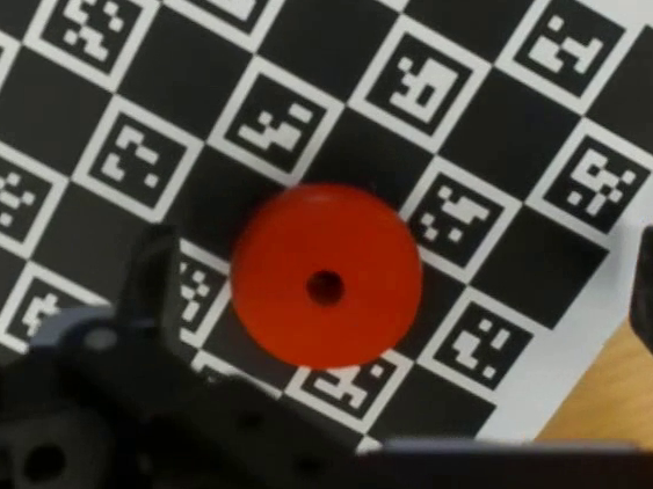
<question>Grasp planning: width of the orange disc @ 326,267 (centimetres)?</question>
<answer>3.6 cm</answer>
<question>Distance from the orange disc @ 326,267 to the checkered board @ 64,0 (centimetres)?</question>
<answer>7.0 cm</answer>
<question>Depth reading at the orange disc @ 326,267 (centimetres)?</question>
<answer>16.1 cm</answer>
